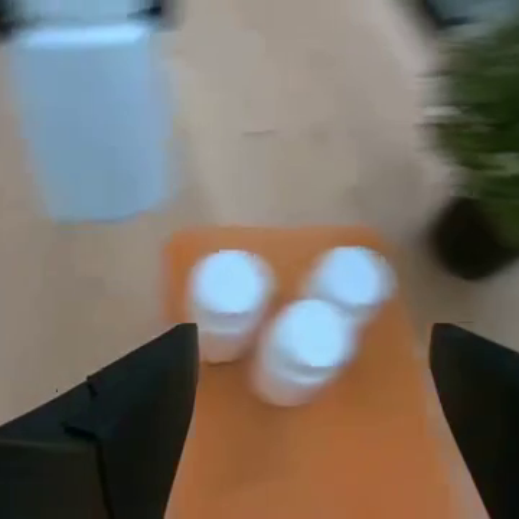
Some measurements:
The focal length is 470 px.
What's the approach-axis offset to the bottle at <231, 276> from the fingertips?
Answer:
About 115 millimetres, forward only.
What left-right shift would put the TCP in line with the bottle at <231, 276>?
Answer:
28 millimetres left.
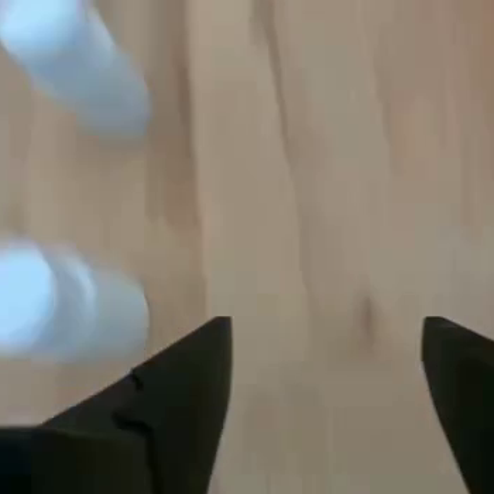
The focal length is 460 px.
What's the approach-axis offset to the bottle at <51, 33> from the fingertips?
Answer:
About 94 millimetres, forward only.
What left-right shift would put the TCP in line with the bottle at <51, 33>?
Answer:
98 millimetres left.
